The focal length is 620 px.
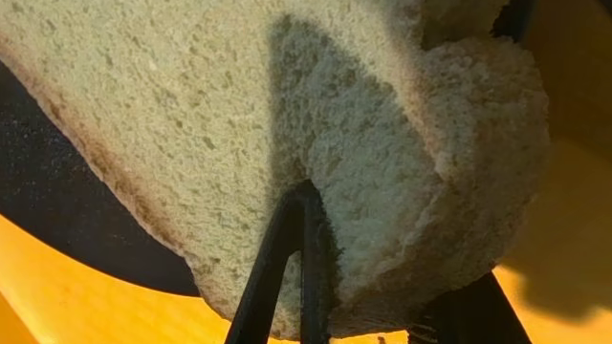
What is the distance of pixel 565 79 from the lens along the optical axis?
0.11 metres

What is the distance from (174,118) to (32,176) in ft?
0.23

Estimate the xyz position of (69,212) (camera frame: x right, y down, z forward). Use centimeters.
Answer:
(-6.6, 1.2, 17.2)

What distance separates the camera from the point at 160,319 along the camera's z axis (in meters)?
0.21

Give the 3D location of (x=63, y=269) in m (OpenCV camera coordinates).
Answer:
(-0.090, 0.036, 0.226)

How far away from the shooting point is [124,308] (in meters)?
0.22

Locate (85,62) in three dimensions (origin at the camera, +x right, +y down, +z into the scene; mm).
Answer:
(-45, -22, 129)

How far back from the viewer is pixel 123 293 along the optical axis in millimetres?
212

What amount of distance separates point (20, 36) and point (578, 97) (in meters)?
0.12

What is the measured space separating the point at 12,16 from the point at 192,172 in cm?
5.3

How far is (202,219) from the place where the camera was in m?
0.13

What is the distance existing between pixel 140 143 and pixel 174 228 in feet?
0.07

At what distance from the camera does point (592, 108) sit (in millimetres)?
110

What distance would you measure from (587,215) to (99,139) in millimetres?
103

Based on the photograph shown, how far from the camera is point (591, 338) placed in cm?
12.8

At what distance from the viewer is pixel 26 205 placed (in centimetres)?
17.7

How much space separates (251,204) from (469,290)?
0.145 ft

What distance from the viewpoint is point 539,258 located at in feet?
0.42
